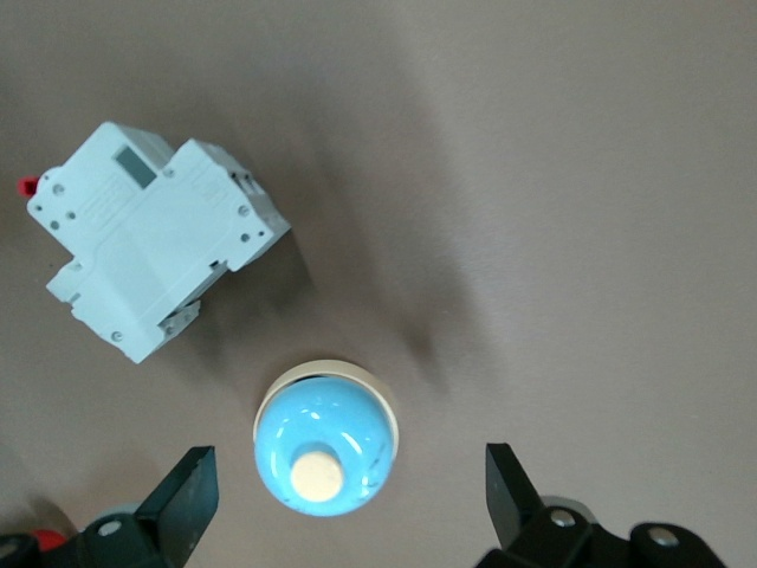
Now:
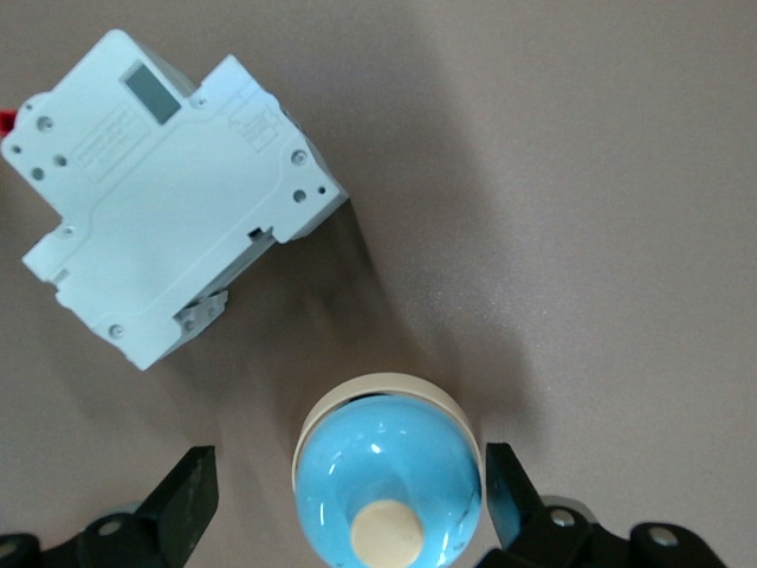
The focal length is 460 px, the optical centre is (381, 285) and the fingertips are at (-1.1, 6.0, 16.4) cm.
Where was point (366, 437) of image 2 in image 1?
[305, 408]
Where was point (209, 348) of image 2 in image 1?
[188, 342]
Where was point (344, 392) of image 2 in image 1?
[293, 374]
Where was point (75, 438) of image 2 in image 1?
[87, 414]
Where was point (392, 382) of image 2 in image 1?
[327, 367]
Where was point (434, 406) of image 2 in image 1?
[358, 384]
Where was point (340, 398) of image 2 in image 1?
[289, 379]
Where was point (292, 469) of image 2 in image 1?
[254, 431]
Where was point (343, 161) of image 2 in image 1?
[286, 200]
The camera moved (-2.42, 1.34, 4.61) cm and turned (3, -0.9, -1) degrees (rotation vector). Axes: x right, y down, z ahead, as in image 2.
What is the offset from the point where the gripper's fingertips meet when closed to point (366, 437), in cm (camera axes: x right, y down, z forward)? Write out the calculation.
Same point in image 1: (305, 408)
Lens distortion: small
With the camera's turn undone = (305, 408) rotated by (-3, 0.9, 1) degrees = (309, 433)
Shift in x = 309 - 366 = -57 px
Pixels from centre = 309 - 381 = -72 px
Depth = (focal length × move right - pixels from centre × move ahead) / shift = (460 × (-2.42) - (-72) × 4.61) / (-57) = (-1113.2 - (-331.92)) / (-57) = -781.28 / (-57) = 13.7 cm
Right of the camera = (x - centre x) × depth / focal length = (366 - 381) × 13.7 / 460 = -0.4 cm
Down from the camera = (y - centre y) × depth / focal length = (437 - 285) × 13.7 / 460 = 4.5 cm
From the fingertips = (right, down, depth) - fingertips = (-0.4, 4.5, 13.7) - (-1.1, 6.0, 16.4) = (0.7, -1.5, -2.7) cm
If I closed now, would that point be between the fingertips? maybe
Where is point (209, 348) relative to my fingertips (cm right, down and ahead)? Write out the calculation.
Same point in image 1: (188, 342)
Lens distortion: small
With the camera's turn undone = (188, 342) rotated by (-3, 0.9, 1) degrees = (194, 363)
Shift in x = 194 - 209 = -15 px
Pixels from centre = 194 - 381 = -187 px
Depth = (focal length × move right - pixels from centre × move ahead) / shift = (460 × (-2.42) - (-187) × 4.61) / (-15) = (-1113.2 - (-862.07)) / (-15) = -251.13 / (-15) = 16.7 cm
Right of the camera = (x - centre x) × depth / focal length = (209 - 381) × 16.7 / 460 = -6.2 cm
Down from the camera = (y - centre y) × depth / focal length = (348 - 285) × 16.7 / 460 = 2.3 cm
From the fingertips = (right, down, depth) - fingertips = (-6.2, 2.3, 16.7) - (-1.1, 6.0, 16.4) = (-5.1, -3.7, 0.3) cm
If I closed now, would that point be between the fingertips? no
